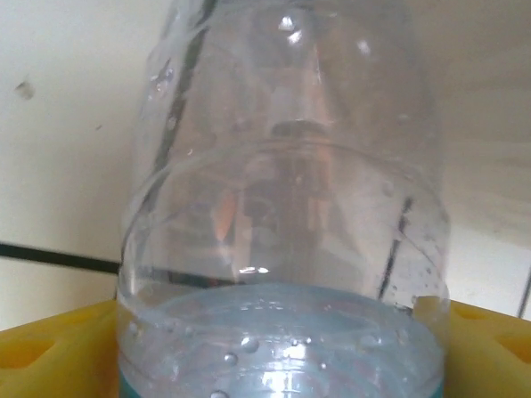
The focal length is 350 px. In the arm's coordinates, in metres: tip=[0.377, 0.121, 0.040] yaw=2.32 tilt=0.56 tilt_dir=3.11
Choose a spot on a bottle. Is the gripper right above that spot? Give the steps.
Bottle: at (283, 238)
Going straight down, the gripper lands at: (273, 317)
Gap right in the image ~ 0.014 m
Gap up in the image ~ 0.015 m
Image right, in the arm's axes = (cos(yaw), sin(yaw)) = (cos(2.32), sin(2.32)) = (-0.681, 0.732)
Image up, in the arm's axes = (-sin(yaw), cos(yaw)) = (-0.732, -0.681)
Move = gap right * image right + gap up * image up = 0.014 * (-0.681, 0.732) + 0.015 * (-0.732, -0.681) = (-0.021, 0.000) m
New position = tip + move = (0.377, 0.121) + (-0.021, 0.000) = (0.356, 0.121) m
Length of the move = sqrt((-0.021)**2 + 0.000**2) = 0.021 m
Lined up (within 0.02 m)? 0.021 >= 0.02, so no
